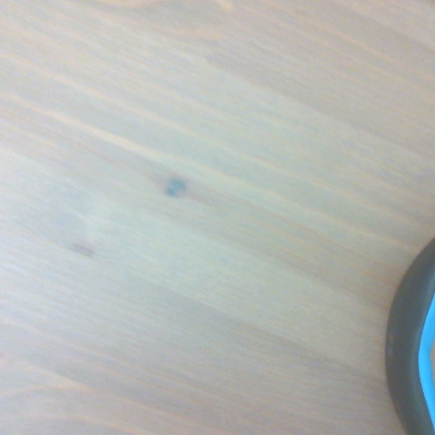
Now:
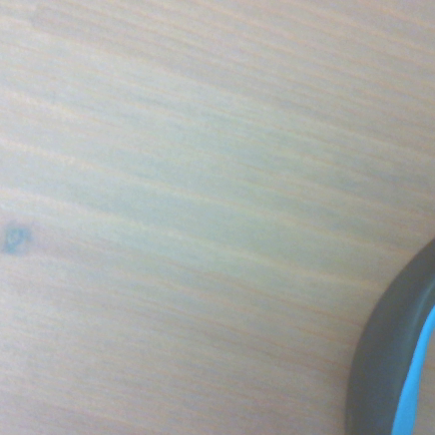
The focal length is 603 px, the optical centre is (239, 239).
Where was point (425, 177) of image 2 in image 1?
out of view
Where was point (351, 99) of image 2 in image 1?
[396, 125]
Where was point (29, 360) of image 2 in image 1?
[174, 263]
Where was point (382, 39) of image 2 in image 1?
[419, 91]
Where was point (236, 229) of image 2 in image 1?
[314, 198]
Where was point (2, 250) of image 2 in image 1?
[165, 193]
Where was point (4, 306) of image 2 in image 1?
[164, 227]
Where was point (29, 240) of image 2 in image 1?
[185, 188]
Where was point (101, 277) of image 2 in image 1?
[225, 217]
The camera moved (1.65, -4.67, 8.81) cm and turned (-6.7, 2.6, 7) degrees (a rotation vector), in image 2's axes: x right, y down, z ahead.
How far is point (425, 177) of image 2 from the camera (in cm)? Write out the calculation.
In image 1: out of view, so can't triangulate
Depth ≈ 16.3 cm
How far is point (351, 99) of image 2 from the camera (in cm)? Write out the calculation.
In image 1: (396, 125)
Lens distortion: small
Without the rotation = (396, 125) rotated by (6.7, -2.6, -7) degrees = (352, 34)
Shift in y = 34 - 99 = -65 px
Pixels from centre = 34 - 239 = -205 px
Depth = (focal length × move down - pixels from centre × move ahead) / shift = (603 × (-4.67) - (-205) × 8.81) / (-65) = (-2816.01 - (-1806.05)) / (-65) = -1009.96 / (-65) = 15.5 cm
